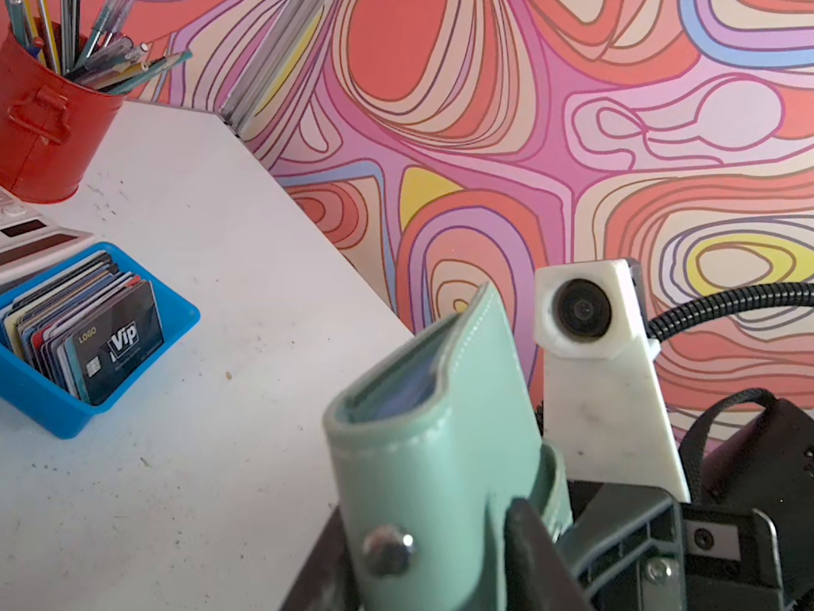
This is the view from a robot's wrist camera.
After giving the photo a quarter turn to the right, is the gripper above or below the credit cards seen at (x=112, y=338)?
Below
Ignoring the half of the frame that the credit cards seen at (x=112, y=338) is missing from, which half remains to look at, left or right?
Left
